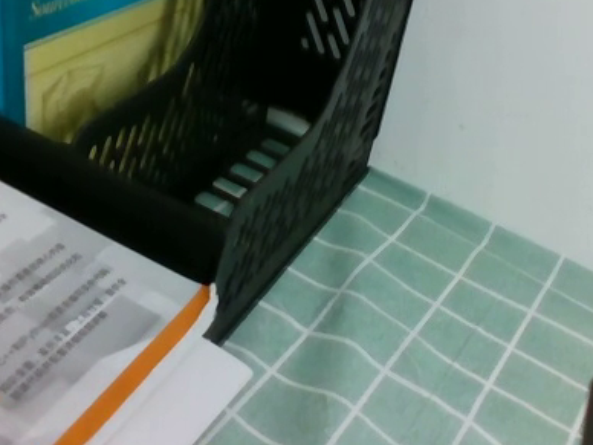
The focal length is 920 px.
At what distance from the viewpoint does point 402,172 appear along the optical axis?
2.093ft

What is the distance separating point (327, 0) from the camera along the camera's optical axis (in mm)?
597

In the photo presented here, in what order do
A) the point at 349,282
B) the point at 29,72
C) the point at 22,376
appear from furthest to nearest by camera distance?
the point at 349,282 → the point at 29,72 → the point at 22,376

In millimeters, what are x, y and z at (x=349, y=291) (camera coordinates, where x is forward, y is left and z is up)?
(527, -30, -39)

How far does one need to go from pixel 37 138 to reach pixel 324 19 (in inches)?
10.24

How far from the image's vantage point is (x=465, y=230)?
0.611 m

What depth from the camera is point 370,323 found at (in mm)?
507

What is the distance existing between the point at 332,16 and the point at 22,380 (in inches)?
14.23

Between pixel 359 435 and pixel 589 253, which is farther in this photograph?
pixel 589 253

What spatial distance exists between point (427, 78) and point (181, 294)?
288mm

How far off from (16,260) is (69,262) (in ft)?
0.067

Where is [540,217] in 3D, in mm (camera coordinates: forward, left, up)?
(606, -158, 3)

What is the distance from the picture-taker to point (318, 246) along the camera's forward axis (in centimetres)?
55.6

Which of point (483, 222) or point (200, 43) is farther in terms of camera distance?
point (483, 222)

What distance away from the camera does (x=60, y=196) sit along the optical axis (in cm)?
40.4

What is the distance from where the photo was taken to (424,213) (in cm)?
61.6

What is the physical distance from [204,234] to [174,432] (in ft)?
0.279

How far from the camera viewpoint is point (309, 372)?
1.529 feet

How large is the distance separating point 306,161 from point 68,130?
4.84 inches

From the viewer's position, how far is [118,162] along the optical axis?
1.505 ft

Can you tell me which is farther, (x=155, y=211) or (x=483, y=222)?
(x=483, y=222)

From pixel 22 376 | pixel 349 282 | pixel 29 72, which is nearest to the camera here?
pixel 22 376

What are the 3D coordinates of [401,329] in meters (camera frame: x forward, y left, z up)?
(0.512, -0.057, -0.059)
